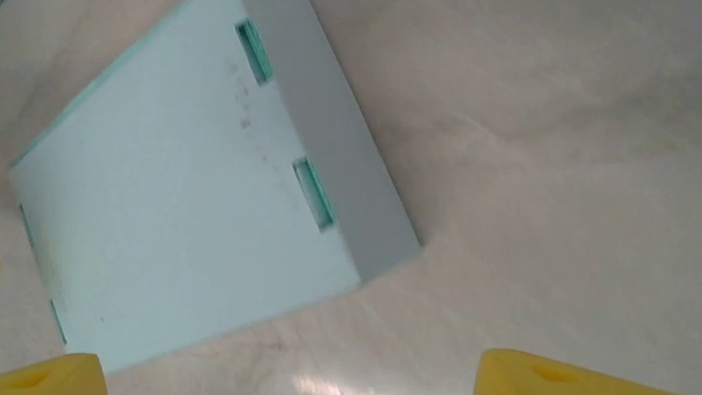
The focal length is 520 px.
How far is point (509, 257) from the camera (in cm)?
15.4
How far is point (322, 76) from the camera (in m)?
0.167
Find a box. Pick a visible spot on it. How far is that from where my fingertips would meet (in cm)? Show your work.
Where the fingertips would meet: pixel (288, 378), depth ≈ 9.3 cm
Box: pixel (209, 194), depth ≈ 16.3 cm
Forward = object depth - fingertip depth = 16.3 - 9.3 = 7.0 cm
Right of the fingertips ≈ -2.4 cm
Down from the fingertips ≈ -3.2 cm
Total distance = √(forward² + right² + down²) = √(7.0² + (-2.4)² + (-3.2)²) = 8.1 cm
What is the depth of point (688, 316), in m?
0.131
